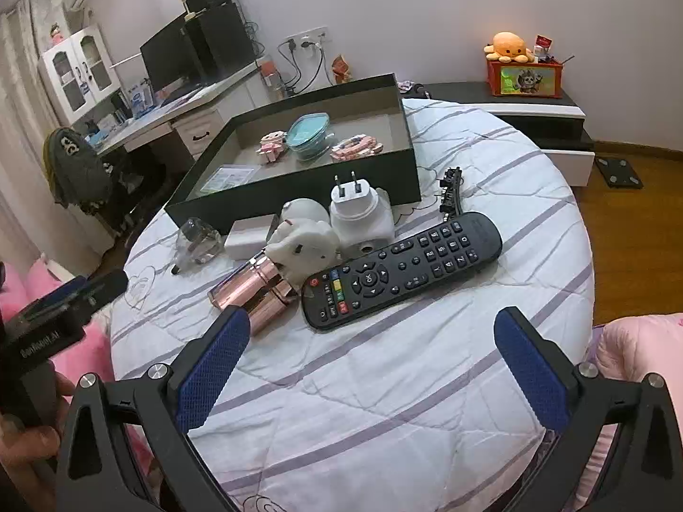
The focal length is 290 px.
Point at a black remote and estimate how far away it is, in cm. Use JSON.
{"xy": [401, 269], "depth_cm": 20.2}
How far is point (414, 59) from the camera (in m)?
1.244
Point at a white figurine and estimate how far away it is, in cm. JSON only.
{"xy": [304, 240], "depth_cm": 20.5}
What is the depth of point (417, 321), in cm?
18.5
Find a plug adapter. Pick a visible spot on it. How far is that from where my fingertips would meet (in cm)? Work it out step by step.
Where the fingertips would meet: pixel (372, 307), depth ≈ 12.9 cm
Plug adapter: pixel (359, 214), depth ≈ 21.5 cm
Forward = object depth - fingertip depth = 21.5 - 12.9 = 8.6 cm
Right of the fingertips ≈ -0.9 cm
Down from the fingertips ≈ -4.5 cm
Total distance = sqrt(forward^2 + right^2 + down^2) = sqrt(8.6^2 + (-0.9)^2 + (-4.5)^2) = 9.7 cm
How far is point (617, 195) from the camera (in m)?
1.043
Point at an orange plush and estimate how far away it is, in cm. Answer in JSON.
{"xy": [510, 46], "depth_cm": 91.6}
